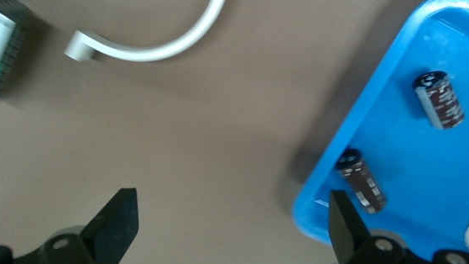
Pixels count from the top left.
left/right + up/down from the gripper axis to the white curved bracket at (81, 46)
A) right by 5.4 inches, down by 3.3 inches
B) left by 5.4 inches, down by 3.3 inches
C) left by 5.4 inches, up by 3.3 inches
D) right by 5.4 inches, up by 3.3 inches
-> C)
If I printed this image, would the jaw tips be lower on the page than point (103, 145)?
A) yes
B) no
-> A)
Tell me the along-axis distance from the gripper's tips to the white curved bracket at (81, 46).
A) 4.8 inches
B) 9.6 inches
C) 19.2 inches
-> A)
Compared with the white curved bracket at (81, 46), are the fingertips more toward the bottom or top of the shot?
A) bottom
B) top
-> A)
